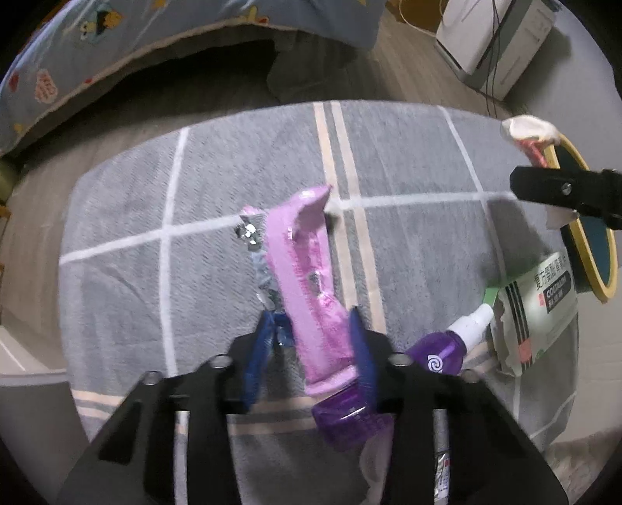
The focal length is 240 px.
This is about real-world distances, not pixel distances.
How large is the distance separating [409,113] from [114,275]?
0.283m

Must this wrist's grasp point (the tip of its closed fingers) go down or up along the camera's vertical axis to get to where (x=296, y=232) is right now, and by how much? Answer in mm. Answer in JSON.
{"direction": "up", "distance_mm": 47}

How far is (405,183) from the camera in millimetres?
162

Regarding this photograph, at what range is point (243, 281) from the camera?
0.454ft

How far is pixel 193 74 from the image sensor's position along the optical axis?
509 millimetres

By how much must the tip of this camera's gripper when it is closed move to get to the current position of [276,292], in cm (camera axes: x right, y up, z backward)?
(-1.9, 1.5, -0.3)

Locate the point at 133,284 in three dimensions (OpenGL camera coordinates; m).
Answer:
(-0.123, -0.020, -0.131)

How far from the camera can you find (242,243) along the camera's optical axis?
144 mm

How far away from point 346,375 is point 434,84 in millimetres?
862

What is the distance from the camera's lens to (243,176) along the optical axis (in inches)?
6.14

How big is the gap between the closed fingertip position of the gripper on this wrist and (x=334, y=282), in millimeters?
26

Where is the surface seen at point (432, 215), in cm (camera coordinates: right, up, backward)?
(8.8, 3.0, -15.6)

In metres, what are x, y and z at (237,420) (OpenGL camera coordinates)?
(-0.045, -0.100, -0.116)

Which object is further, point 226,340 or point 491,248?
point 491,248

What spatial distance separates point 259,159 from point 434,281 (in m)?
0.148

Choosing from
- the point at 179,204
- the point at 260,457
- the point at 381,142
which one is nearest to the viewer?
the point at 260,457

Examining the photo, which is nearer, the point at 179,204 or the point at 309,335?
the point at 309,335

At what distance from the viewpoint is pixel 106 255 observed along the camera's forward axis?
13.4cm

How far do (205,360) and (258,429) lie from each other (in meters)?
0.054

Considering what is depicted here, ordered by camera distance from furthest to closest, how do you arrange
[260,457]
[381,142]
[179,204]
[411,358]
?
1. [381,142]
2. [179,204]
3. [260,457]
4. [411,358]

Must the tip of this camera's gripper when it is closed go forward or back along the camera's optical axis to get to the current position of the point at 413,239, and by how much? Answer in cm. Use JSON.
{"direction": "forward", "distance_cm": 2.1}

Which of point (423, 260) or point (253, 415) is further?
point (423, 260)

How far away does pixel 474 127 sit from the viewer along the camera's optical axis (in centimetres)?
18.5

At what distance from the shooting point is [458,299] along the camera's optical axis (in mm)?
142

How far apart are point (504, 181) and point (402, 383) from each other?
22.2cm

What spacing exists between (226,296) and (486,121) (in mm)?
320

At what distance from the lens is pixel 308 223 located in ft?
0.422
